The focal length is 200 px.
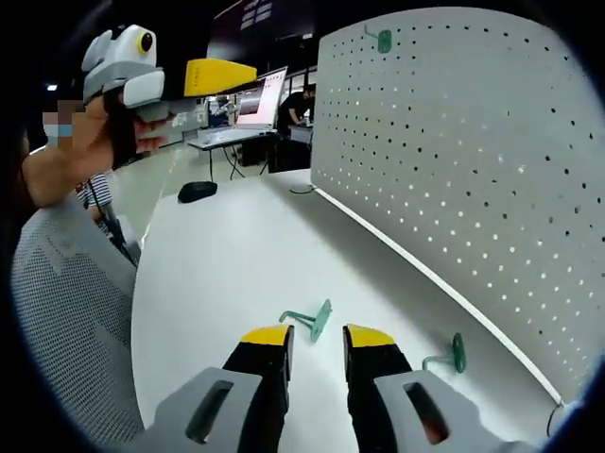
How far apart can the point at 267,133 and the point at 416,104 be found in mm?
519

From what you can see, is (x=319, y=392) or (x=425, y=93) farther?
(x=425, y=93)

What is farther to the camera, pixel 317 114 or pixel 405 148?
pixel 317 114

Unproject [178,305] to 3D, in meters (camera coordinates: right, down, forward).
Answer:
(-0.154, 0.083, 0.176)

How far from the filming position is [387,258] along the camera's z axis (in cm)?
27.2

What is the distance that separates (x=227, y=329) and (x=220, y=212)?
0.251m

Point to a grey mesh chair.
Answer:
(66,311)

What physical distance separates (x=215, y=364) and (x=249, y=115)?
0.843m

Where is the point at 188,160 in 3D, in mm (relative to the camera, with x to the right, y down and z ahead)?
(-2786, -1572, 3591)

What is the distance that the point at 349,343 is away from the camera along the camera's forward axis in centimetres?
8.4

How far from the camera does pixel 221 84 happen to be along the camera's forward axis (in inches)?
3.96

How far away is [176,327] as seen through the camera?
15.2 cm

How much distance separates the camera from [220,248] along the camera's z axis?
0.877 ft

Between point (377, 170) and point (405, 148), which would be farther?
point (377, 170)

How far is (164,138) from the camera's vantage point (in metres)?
0.172

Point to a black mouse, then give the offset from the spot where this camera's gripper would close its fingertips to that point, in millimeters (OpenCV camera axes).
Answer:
(198, 191), offset (-274, -147, 263)

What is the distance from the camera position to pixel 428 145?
0.196m

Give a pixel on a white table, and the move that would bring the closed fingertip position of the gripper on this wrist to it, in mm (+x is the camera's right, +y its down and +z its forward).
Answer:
(217,264), offset (-138, -12, 112)

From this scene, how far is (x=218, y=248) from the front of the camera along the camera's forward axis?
0.876 feet

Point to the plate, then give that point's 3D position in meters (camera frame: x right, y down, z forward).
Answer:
(473, 160), at (0.168, -0.075, 0.152)

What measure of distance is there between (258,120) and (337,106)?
18.07 inches
